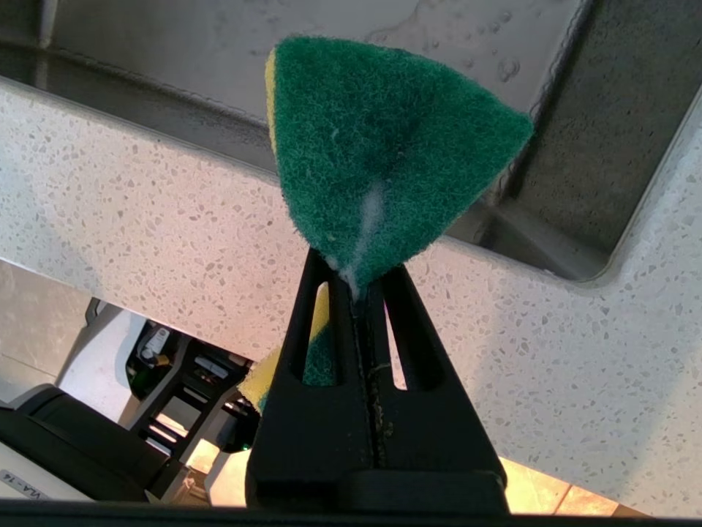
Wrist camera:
Query: How far into the scene is the sponge seen at x=382, y=157, counting from the camera (millimeters)? Just the number.
Result: 102
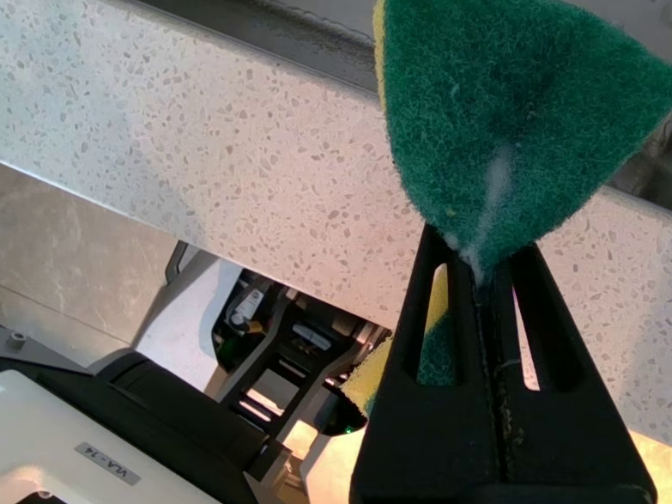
Query: How far into the scene is pixel x=97, y=237, counting from the camera (millimeters)? Just the number.
Result: 1445
